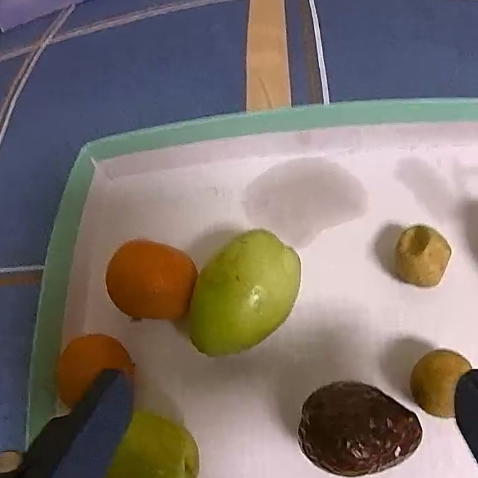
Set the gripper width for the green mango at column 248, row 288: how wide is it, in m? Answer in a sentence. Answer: Edge to edge, the green mango at column 248, row 288 spans 0.036 m.
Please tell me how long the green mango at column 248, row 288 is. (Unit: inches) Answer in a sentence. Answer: A ruler laid along the green mango at column 248, row 288 would read about 2.1 in.
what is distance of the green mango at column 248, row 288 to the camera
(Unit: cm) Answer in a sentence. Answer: The distance from the camera to the green mango at column 248, row 288 is 15.2 cm.
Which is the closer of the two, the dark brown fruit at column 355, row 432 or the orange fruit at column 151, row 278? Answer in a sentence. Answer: Between the dark brown fruit at column 355, row 432 and the orange fruit at column 151, row 278, the one closer to the camera is the dark brown fruit.
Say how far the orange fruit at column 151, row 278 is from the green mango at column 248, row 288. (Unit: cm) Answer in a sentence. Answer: The orange fruit at column 151, row 278 and the green mango at column 248, row 288 are 4.0 cm apart.
